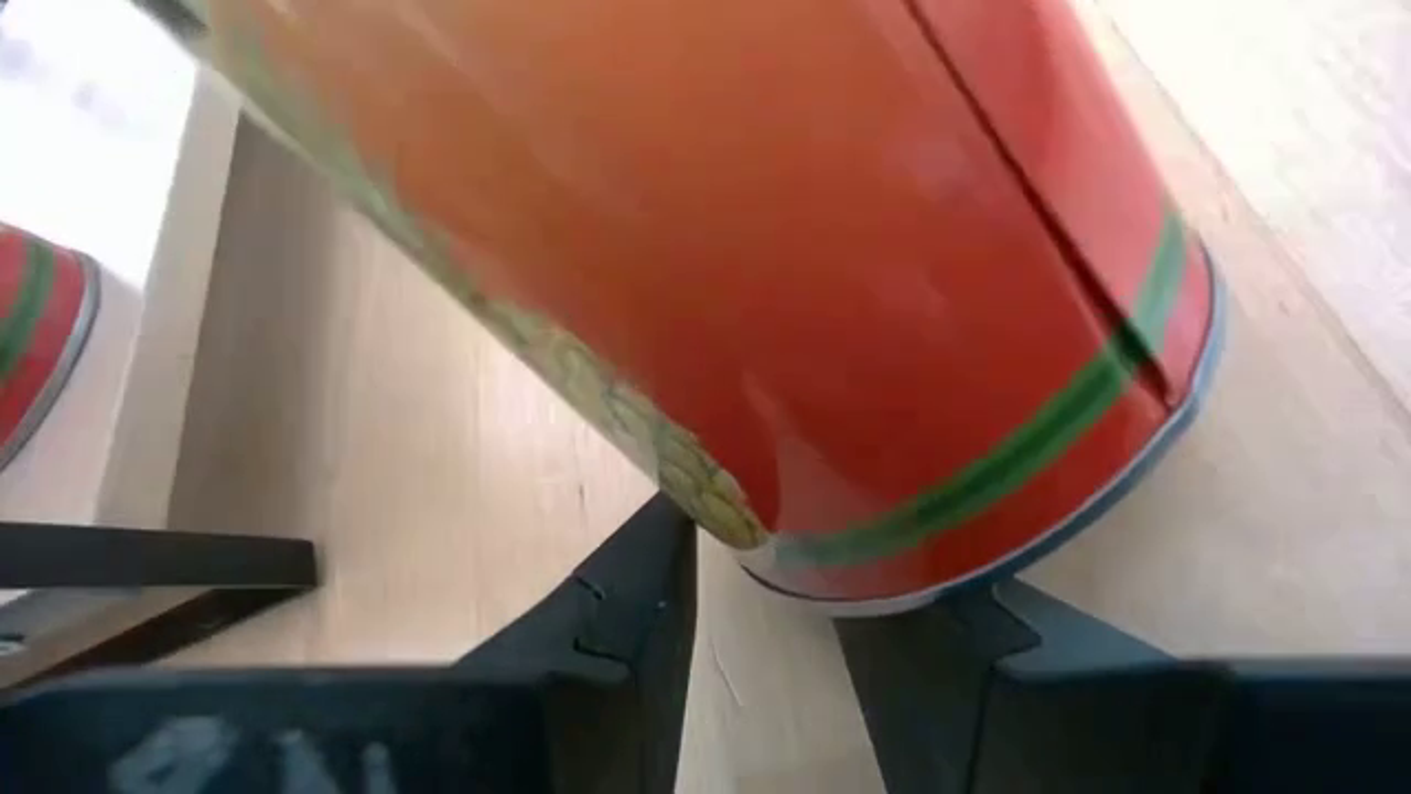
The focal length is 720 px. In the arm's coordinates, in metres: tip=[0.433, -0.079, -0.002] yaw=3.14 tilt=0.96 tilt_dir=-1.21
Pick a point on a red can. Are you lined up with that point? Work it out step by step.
Red can: pixel (728, 245)
Where the gripper would land, going straight down: (786, 522)
Error right in the image: about 0.020 m (measured parallel to the ground, though from here the point appears left of the landing spot)
Error up in the image: about 0.001 m
Image right, in the arm's axes = (cos(yaw), sin(yaw)) = (cos(3.14), sin(3.14)) = (-1.000, 0.002)
Image up, in the arm's axes = (-sin(yaw), cos(yaw)) = (-0.002, -1.000)
Move = error right * image right + error up * image up = 0.020 * (-1.000, 0.002) + 0.001 * (-0.002, -1.000) = (-0.020, -0.001) m
Goal = tip + move = (0.433, -0.079) + (-0.020, -0.001) = (0.413, -0.080) m
Distance to move = sqrt((-0.020)^2 + (-0.001)^2) = 0.02002 m
Lined up (within 0.02 m)? 0.02002 >= 0.02, so no
